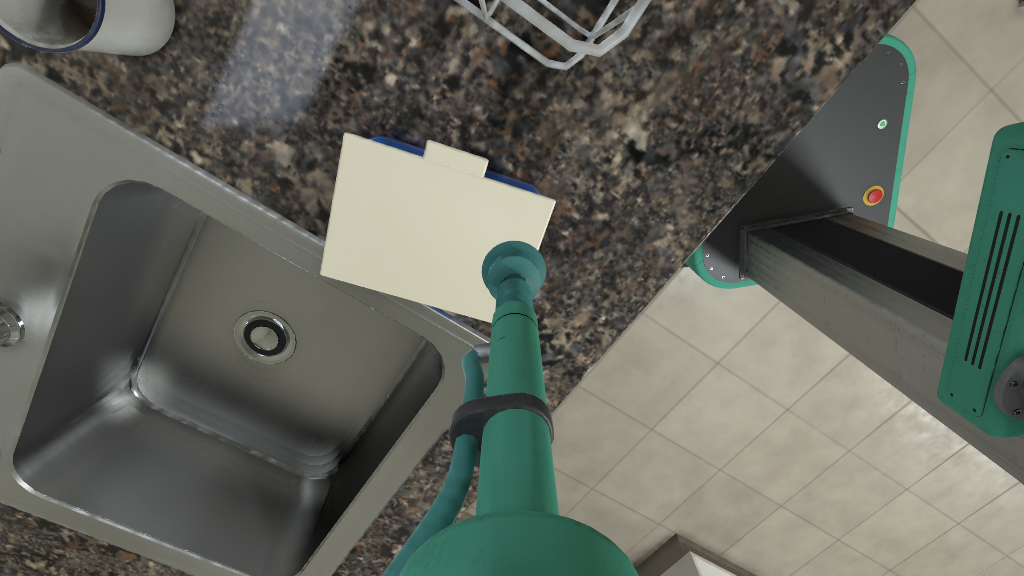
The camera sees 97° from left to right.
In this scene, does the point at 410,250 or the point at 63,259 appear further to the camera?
the point at 63,259

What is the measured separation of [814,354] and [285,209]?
1.72 meters

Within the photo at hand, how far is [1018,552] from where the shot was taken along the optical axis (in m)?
1.97

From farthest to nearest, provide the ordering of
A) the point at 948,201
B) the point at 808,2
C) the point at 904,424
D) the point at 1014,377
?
the point at 904,424, the point at 948,201, the point at 1014,377, the point at 808,2

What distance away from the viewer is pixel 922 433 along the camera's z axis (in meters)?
1.71

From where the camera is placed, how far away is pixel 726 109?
1.317 ft

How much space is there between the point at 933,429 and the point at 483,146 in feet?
7.09

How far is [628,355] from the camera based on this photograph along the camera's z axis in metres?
1.56

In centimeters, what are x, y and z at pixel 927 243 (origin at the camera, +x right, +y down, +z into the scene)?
(80.2, -8.6, 87.6)

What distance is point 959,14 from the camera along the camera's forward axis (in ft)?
3.84

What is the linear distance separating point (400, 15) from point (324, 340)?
0.47 m

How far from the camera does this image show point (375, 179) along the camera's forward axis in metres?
0.36

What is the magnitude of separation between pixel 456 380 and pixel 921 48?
60.12 inches

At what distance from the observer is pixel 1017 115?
1.27m

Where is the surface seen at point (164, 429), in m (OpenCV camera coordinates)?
(-0.542, 0.221, 0.708)

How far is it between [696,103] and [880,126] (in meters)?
0.94

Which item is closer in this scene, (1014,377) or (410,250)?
(410,250)

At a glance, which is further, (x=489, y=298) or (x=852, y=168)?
(x=852, y=168)

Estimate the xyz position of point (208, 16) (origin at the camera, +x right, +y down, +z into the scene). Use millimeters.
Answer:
(-246, -221, 369)

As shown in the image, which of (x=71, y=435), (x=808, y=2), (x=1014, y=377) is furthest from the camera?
(x=71, y=435)

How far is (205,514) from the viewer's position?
2.146ft

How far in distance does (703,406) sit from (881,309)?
1.02 meters

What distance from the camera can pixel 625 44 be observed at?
14.97 inches
